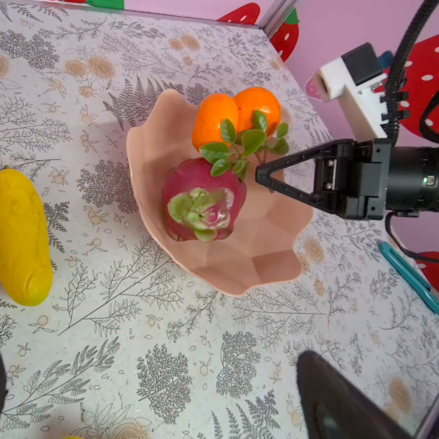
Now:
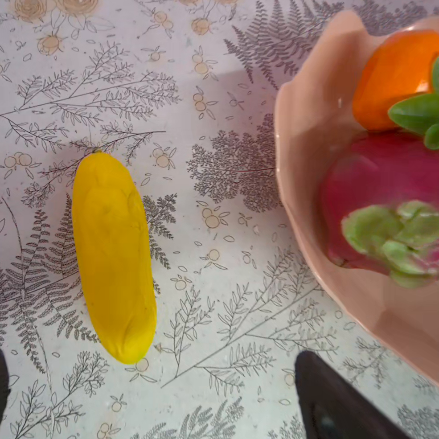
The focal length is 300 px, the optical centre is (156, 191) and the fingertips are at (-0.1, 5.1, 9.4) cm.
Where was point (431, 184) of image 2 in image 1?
[207, 180]
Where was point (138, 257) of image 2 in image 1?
[38, 232]
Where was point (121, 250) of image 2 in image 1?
[25, 228]
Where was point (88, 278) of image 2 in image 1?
out of view
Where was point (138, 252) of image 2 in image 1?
[38, 229]
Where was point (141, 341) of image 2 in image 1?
[40, 288]
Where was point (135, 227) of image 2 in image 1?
[36, 213]
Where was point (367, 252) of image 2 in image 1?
[181, 221]
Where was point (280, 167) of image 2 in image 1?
[133, 177]
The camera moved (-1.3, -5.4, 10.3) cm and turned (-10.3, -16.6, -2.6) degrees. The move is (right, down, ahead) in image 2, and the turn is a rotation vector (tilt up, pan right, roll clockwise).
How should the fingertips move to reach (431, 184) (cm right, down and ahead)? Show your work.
In image 1: (207, 180)
Lens distortion: small
Corrected for the turn = (207, 180) rotated by (10.3, 16.6, 2.6) degrees = (309, 126)
Parallax in x = 309 - 431 = -122 px
Pixels from centre = 309 - 156 = 153 px
Depth = (focal length * move right - pixels from centre * move ahead) / parallax = (300 * (-1.3) - 153 * 10.3) / (-122) = (-390 - 1575.9) / (-122) = -1965.9 / (-122) = 16.1 cm
Right of the camera = (x - centre x) * depth / focal length = (431 - 156) * 16.1 / 300 = 14.8 cm
Down from the camera = (y - centre y) * depth / focal length = (184 - 191) * 16.1 / 300 = -0.4 cm
From the fingertips = (right, down, depth) - fingertips = (14.8, -0.4, 16.1) - (-0.1, 5.1, 9.4) = (14.9, -5.5, 6.7) cm
Would the fingertips close on that exact spot? no
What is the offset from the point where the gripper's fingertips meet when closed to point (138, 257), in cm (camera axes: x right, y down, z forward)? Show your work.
In image 1: (38, 232)
Lens distortion: small
Corrected for the turn = (38, 232) rotated by (10.3, 16.6, 2.6) degrees = (131, 173)
Parallax in y = 173 - 257 = -84 px
Pixels from centre = 173 - 191 = -18 px
Depth = (focal length * move down - pixels from centre * move ahead) / parallax = (300 * (-5.4) - (-18) * 10.3) / (-84) = (-1620 - (-185.4)) / (-84) = -1434.6 / (-84) = 17.1 cm
Right of the camera ≈ -1.0 cm
Down from the camera ≈ 3.5 cm
From the fingertips = (right, down, depth) - fingertips = (-1.0, 3.5, 17.1) - (-0.1, 5.1, 9.4) = (-0.9, -1.6, 7.7) cm
Would the fingertips close on that exact spot? no
